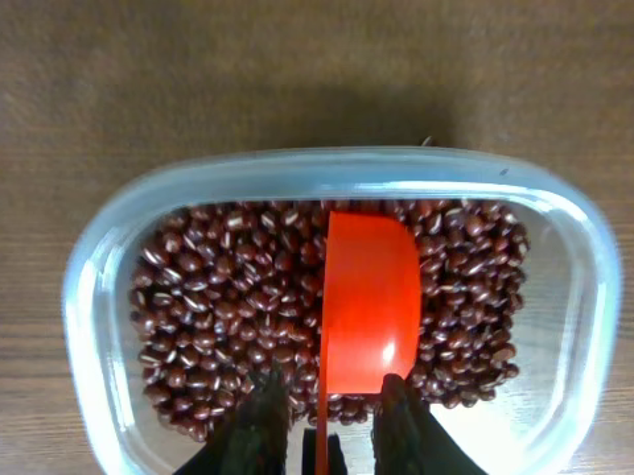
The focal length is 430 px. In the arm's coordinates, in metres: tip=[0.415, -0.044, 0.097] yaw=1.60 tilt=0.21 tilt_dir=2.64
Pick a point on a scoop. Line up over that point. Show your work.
Scoop: at (371, 279)
Spot straight below the gripper: (328, 345)
Offset right in the picture ≈ 0.012 m
Offset up in the picture ≈ 0.017 m
Picture right, in the arm's axes = (cos(yaw), sin(yaw)) = (cos(1.60), sin(1.60)) = (-0.029, 1.000)
Picture up, in the arm's axes = (-sin(yaw), cos(yaw)) = (-1.000, -0.029)
Move = offset right · picture right + offset up · picture up = 0.012 · (-0.029, 1.000) + 0.017 · (-1.000, -0.029) = (-0.017, 0.012) m
Goal = tip + move = (0.415, -0.044) + (-0.017, 0.012) = (0.398, -0.032) m
Length of the move = √((-0.017)² + 0.012²) = 0.021 m
Lined up already (within 0.02 m)? 0.021 ≥ 0.02, so no
